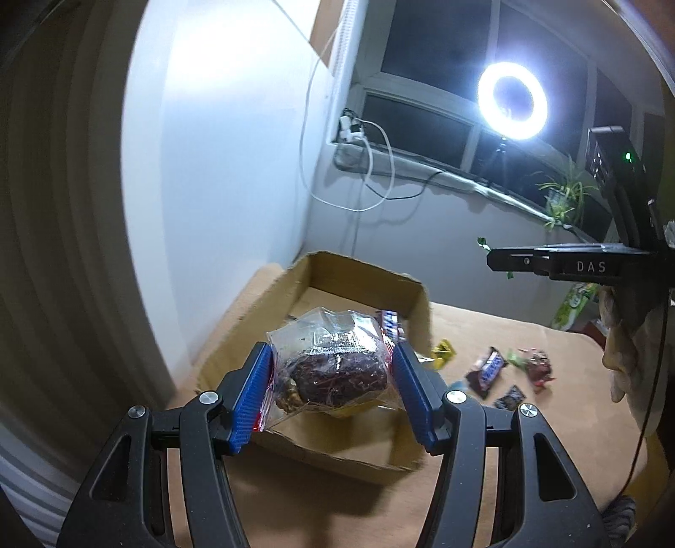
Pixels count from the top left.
Depth estimate for the cardboard box at (x=359, y=274), please.
Answer: 35.9 centimetres
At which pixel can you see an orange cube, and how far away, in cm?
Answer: I can't answer that: there isn't an orange cube in the photo.
